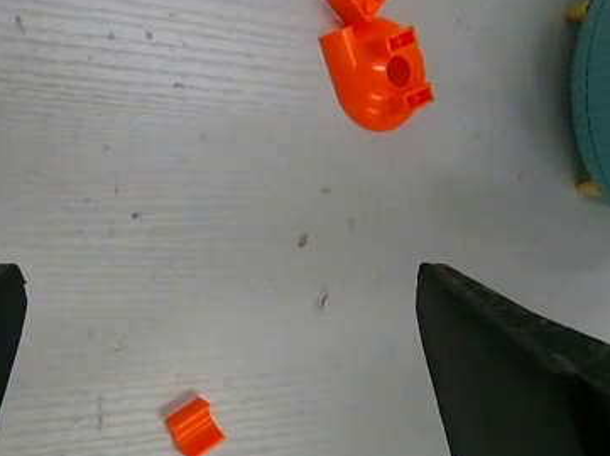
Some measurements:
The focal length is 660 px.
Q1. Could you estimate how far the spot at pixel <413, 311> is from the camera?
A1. 30.2 cm.

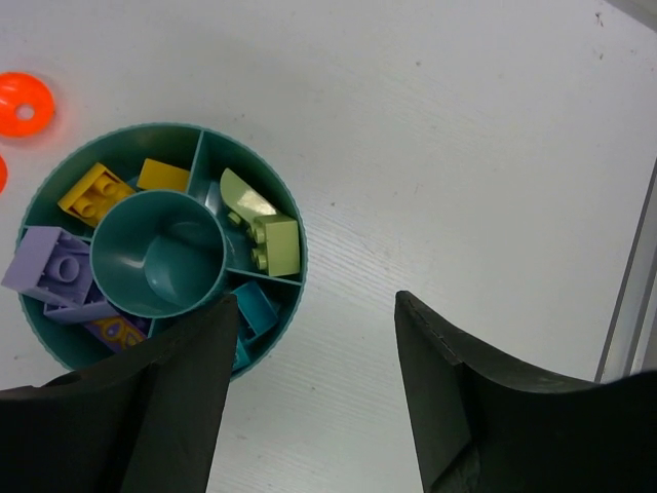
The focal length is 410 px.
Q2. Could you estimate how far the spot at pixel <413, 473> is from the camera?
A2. 32.2 cm.

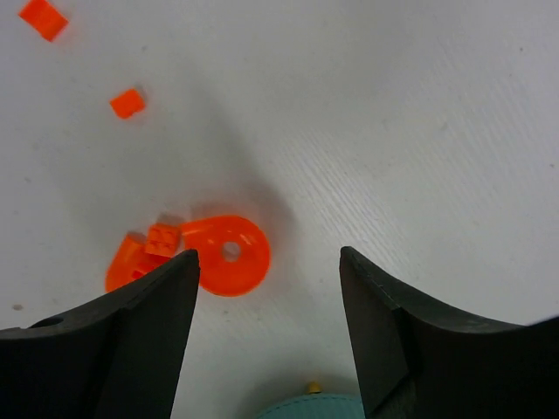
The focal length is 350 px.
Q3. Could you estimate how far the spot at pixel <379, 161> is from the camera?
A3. 21.3 cm.

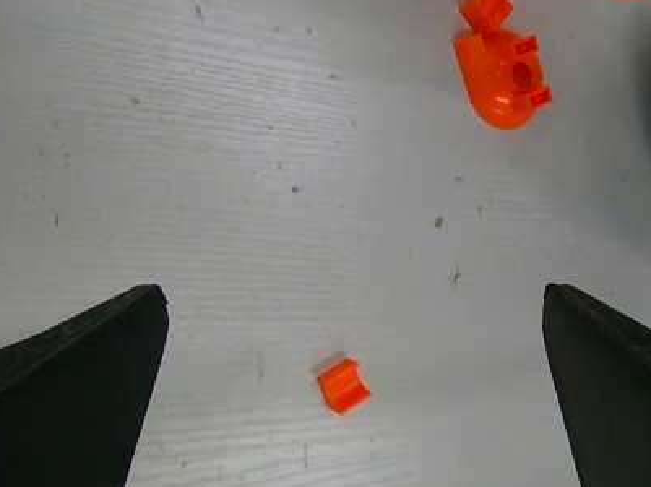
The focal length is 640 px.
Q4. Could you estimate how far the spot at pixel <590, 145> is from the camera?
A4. 32.4 cm.

